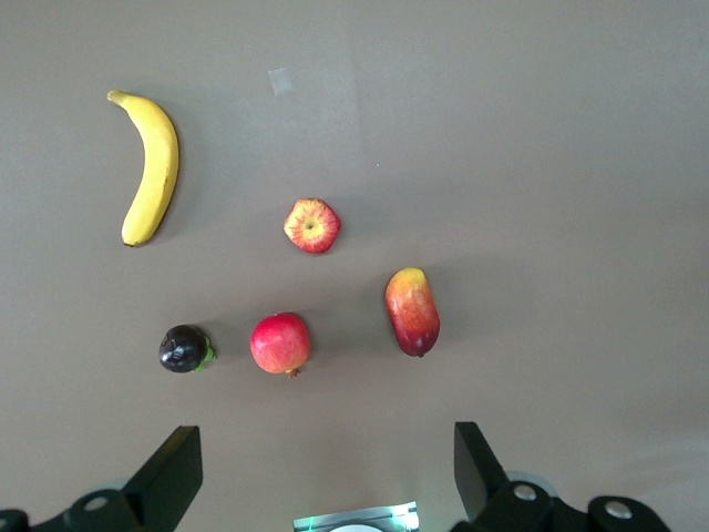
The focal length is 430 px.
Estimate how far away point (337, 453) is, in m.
0.66
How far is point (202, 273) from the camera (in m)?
0.59
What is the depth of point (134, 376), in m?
0.61
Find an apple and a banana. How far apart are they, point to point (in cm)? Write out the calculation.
Apple: pixel (311, 226), depth ~ 51.9 cm
Banana: pixel (156, 130), depth ~ 51.9 cm
Offset in the image plane ~ 22.3 cm
Depth offset = 51.9 - 51.9 = 0.0 cm
Straight-line distance = sqrt(offset in the image plane**2 + depth offset**2) = sqrt(22.3**2 + 0.0**2) = 22.3 cm
